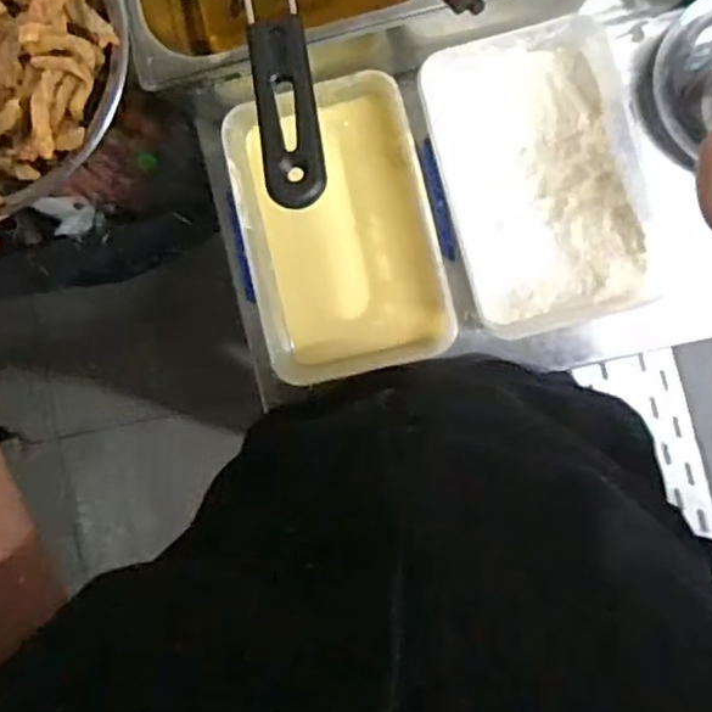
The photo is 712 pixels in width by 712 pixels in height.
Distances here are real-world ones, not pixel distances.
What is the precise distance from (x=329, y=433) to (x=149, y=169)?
64.5 cm

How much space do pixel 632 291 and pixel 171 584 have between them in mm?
467

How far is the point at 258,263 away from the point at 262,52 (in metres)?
0.27

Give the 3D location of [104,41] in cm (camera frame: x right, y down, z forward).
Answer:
(-13.0, -16.2, 37.1)

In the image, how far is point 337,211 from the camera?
27.48 inches

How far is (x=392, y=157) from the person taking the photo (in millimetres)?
692

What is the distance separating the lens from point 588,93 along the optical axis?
0.67 meters

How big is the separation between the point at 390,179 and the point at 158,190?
42.6 centimetres

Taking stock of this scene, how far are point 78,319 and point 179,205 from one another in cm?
50.7

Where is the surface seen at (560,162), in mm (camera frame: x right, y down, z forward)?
(182, -176, 683)

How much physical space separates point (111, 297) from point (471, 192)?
937 mm

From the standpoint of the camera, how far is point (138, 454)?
5.248 ft

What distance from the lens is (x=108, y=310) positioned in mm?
1428

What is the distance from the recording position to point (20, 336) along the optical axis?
1.42 m

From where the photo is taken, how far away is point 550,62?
2.195 feet

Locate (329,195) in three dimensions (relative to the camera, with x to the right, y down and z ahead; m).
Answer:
(-0.025, -0.150, 0.696)

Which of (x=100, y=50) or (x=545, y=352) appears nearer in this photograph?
(x=100, y=50)

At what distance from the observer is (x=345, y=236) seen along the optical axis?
0.70 m

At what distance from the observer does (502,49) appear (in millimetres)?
643
